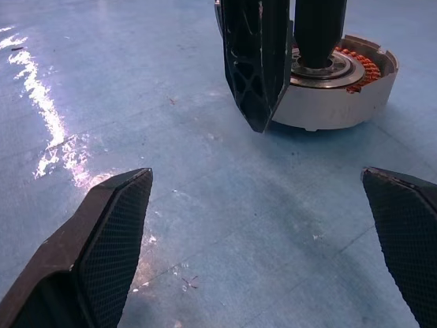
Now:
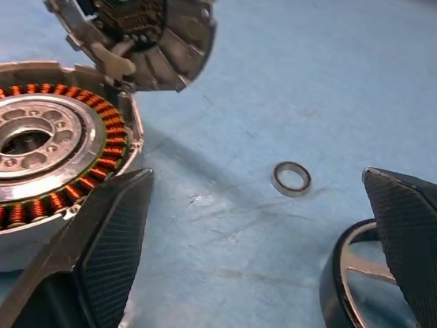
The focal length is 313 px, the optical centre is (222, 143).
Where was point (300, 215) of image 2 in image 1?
out of view
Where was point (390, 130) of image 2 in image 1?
out of view
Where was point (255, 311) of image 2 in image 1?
out of view
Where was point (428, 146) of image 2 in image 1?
out of view
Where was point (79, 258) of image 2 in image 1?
on the gripper
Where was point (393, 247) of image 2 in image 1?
on the gripper
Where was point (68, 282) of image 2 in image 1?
on the gripper
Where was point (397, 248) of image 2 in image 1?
on the gripper
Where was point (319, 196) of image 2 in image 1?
out of view
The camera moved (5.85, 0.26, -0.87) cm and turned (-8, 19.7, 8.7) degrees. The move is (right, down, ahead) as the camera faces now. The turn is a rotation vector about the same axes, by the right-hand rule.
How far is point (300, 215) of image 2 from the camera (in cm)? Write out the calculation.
Same point in image 1: out of view, so can't triangulate
Depth ~ 15.4 cm
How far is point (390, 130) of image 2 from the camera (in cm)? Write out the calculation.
Same point in image 1: out of view, so can't triangulate
Depth ~ 21.5 cm
